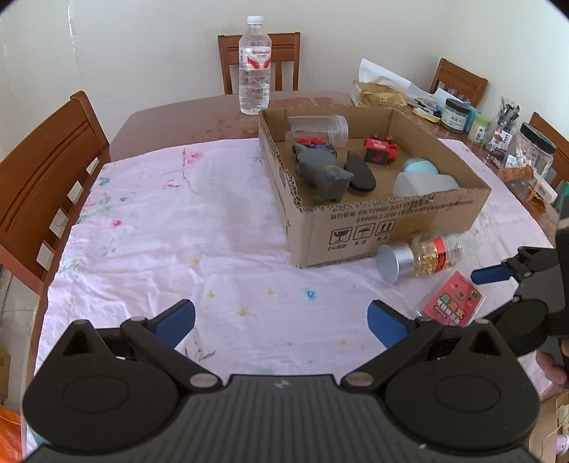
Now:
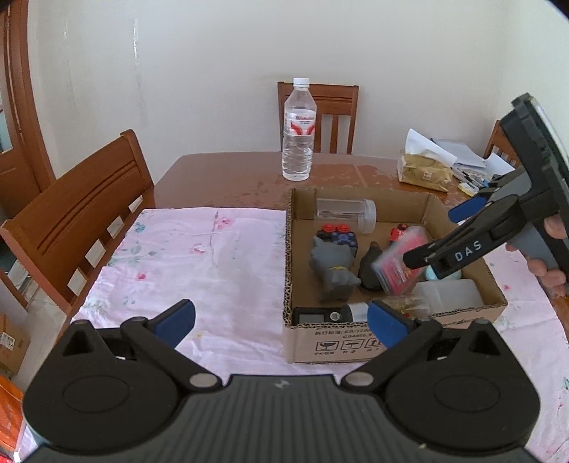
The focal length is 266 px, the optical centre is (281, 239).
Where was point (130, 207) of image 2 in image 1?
[87, 169]
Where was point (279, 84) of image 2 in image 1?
[220, 38]
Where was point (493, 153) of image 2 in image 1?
[439, 88]
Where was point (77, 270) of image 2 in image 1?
[43, 243]
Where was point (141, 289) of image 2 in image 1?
[119, 235]
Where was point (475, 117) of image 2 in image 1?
[419, 56]
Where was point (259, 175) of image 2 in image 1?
[218, 115]
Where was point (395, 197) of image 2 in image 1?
[361, 114]
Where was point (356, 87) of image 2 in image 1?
[298, 34]
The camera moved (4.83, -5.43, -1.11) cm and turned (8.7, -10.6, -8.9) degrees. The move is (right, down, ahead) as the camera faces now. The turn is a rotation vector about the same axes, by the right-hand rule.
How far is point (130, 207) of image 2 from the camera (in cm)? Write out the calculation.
Same point in image 1: (87, 169)
Lens distortion: too large to triangulate
Estimated depth: about 53.2 cm
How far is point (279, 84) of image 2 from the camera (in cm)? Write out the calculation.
Same point in image 1: (220, 38)
Lens distortion: too large to triangulate
Estimated depth: about 106.0 cm
